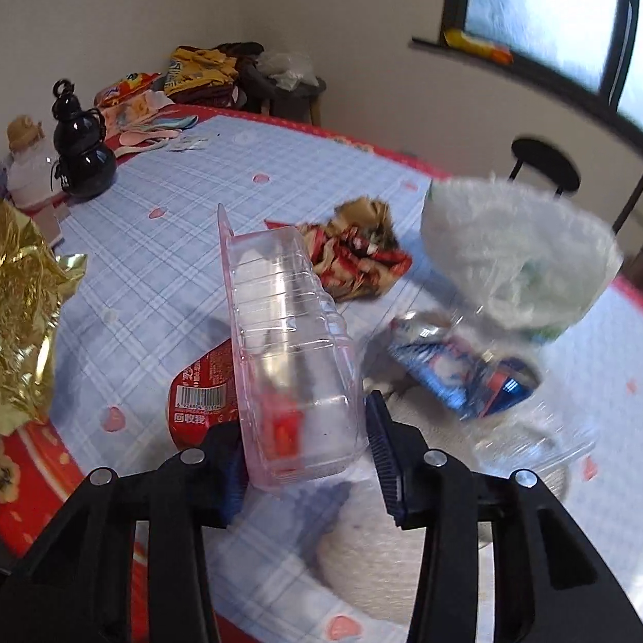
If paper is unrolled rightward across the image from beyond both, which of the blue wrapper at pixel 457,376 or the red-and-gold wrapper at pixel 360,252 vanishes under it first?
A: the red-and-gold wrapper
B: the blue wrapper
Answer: A
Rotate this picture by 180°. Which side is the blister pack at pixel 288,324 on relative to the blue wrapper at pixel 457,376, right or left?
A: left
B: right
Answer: B
